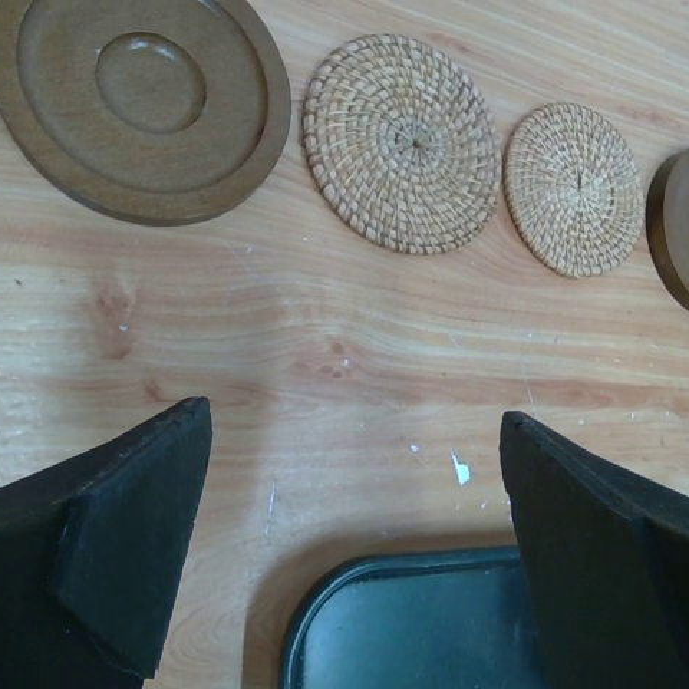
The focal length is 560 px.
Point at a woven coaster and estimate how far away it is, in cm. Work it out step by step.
Pixel: (399, 135)
Edge pixels: (401, 38), (401, 251)
Apparent size = 251 - 38 = 213 px
Real size: about 10.5 cm
Distance = focal length * real size / apparent size = 560 * 10.5 / 213 = 27.6 cm
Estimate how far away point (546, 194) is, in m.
0.296
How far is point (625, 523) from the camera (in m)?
0.079
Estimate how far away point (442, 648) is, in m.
0.252
